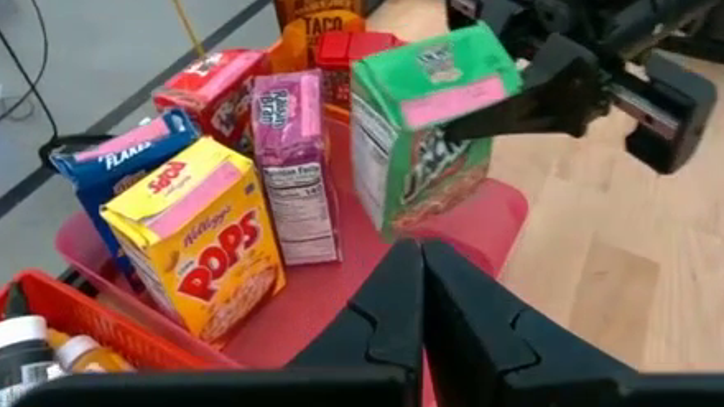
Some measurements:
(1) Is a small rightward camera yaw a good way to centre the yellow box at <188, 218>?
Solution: no
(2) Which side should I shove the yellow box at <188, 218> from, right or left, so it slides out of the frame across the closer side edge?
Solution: right
